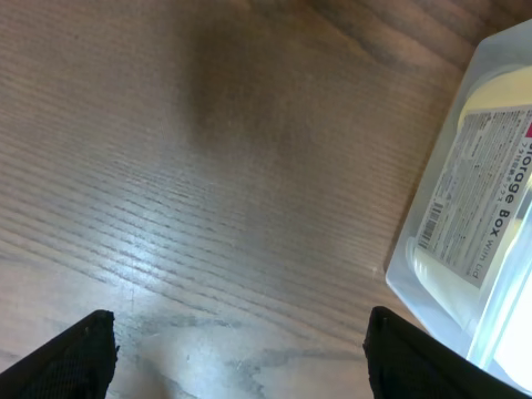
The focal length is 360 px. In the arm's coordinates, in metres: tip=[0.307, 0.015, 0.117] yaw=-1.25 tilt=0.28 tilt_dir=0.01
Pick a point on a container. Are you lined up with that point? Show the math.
Container: pixel (492, 237)
Going straight down, the gripper lands at: (214, 217)
Error right in the picture ≈ 0.113 m
Error up in the picture ≈ 0.010 m (measured in the arm's xy plane; from this camera angle, the point appears below the landing spot)
Picture right, in the arm's axes = (cos(yaw), sin(yaw)) = (cos(-1.25), sin(-1.25)) = (0.315, -0.949)
Picture up, in the arm's axes = (-sin(yaw), cos(yaw)) = (0.949, 0.315)
Move = error right * picture right + error up * picture up = 0.113 * (0.315, -0.949) + 0.010 * (0.949, 0.315) = (0.045, -0.104) m
Goal = tip + move = (0.307, 0.015) + (0.045, -0.104) = (0.352, -0.089) m
Length of the move = sqrt(0.045^2 + (-0.104)^2) = 0.113 m
Lined up (within 0.02 m)? 0.113 >= 0.02, so no
